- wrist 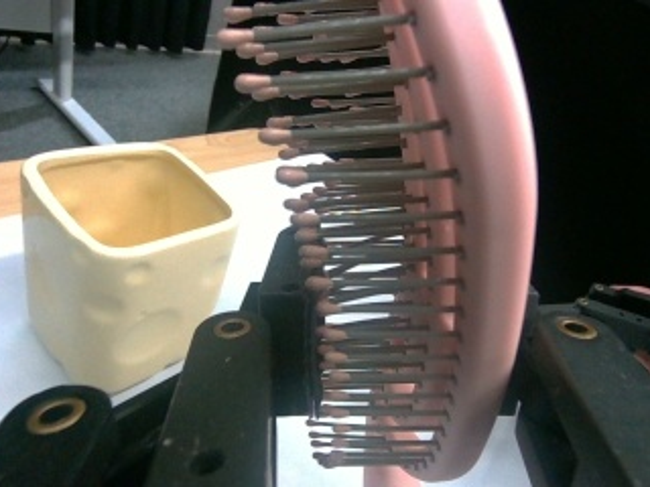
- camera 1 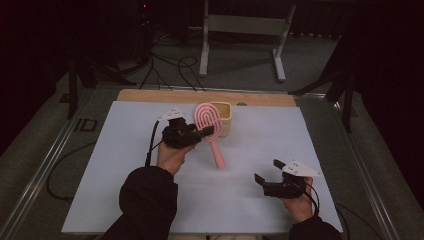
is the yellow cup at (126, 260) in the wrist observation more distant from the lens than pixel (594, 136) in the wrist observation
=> No.
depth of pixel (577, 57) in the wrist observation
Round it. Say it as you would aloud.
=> Eighty-four centimetres.
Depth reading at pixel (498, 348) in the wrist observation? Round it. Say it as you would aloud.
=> Seven centimetres.
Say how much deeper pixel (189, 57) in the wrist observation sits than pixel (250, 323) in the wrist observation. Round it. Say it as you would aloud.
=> Two hundred twenty-five centimetres.
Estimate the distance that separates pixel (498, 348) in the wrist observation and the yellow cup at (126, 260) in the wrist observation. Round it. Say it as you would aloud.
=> Sixteen centimetres.
